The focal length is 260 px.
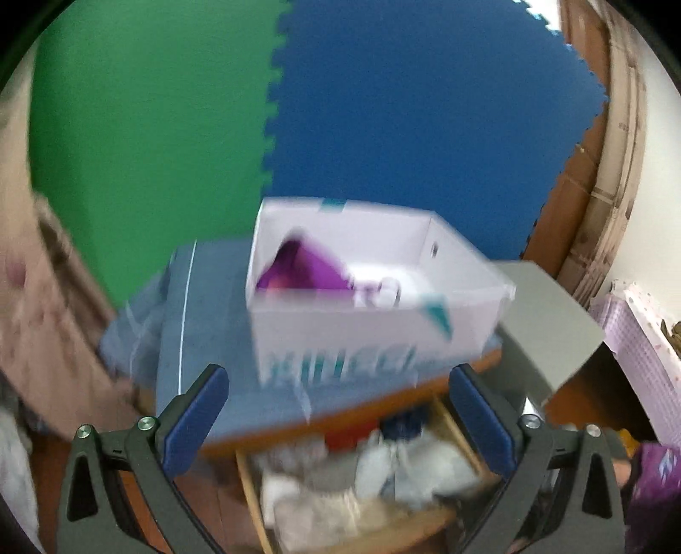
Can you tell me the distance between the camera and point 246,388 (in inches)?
9.42

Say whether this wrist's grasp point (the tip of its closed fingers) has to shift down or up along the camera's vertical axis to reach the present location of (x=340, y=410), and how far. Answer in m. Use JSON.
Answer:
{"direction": "down", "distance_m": 0.082}

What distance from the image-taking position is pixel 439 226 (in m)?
0.43

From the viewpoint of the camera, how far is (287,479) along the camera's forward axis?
318 millimetres

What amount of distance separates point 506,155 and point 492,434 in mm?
827

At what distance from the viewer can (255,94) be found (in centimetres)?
38.0

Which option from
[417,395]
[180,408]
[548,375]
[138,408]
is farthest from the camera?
[138,408]

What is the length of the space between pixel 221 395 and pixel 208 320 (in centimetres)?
23.8

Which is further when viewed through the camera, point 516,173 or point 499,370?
point 516,173

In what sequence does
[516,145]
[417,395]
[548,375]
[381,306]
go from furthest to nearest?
[516,145]
[548,375]
[417,395]
[381,306]

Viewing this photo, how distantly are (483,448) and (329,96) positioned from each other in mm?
565

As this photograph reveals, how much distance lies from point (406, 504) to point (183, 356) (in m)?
0.42

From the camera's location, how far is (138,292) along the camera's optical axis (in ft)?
1.51

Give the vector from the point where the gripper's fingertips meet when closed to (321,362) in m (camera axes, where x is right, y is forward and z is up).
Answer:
(-0.018, 0.123, -0.037)

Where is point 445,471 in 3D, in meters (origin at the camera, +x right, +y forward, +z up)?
(0.166, 0.313, -0.283)

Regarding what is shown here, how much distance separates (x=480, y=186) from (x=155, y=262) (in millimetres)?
885

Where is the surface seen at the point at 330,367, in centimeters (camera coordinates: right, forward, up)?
(-0.9, 26.2, -8.0)

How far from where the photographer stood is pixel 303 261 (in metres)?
0.24

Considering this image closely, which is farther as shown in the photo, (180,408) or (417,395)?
(417,395)

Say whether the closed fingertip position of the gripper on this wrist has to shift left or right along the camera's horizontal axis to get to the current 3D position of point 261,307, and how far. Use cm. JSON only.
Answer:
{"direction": "left", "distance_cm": 6.0}

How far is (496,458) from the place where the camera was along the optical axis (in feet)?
0.20

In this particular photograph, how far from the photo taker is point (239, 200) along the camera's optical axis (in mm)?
514

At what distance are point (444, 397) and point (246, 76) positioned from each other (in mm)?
723

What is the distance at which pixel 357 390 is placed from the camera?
10.06 inches

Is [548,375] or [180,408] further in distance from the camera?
[548,375]

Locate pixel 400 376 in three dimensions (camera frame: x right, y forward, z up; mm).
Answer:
(68, 278, -97)

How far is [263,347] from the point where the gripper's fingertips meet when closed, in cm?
11.7
